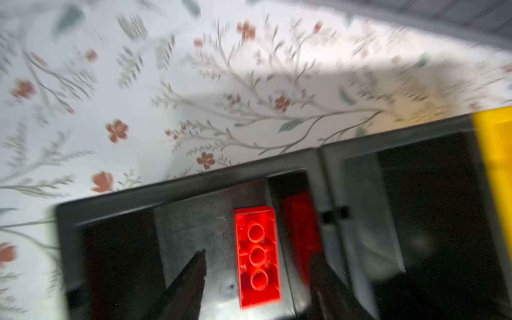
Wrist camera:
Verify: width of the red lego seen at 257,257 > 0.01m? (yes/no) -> Yes
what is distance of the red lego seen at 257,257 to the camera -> Around 13.7cm.
